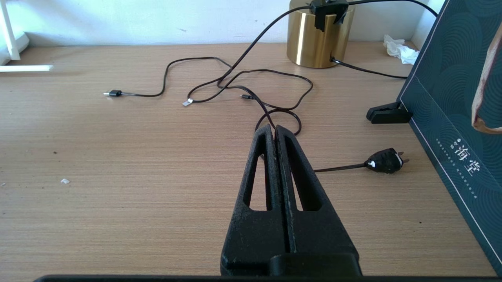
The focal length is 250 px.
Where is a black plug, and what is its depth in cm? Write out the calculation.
Pixel: (386, 161)
Endpoints: (382, 150), (391, 173)
Size in pixels = √((391 - 382)² + (173 - 150)²) = 25 px
True size ≈ 3.3 cm
Depth = focal length · true size / size in pixels = 250 · 3.3 / 25 = 33.0 cm
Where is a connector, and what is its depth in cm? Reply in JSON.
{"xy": [114, 93], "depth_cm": 46.5}
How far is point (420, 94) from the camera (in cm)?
38.3
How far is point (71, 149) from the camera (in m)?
0.38
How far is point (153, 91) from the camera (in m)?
0.48
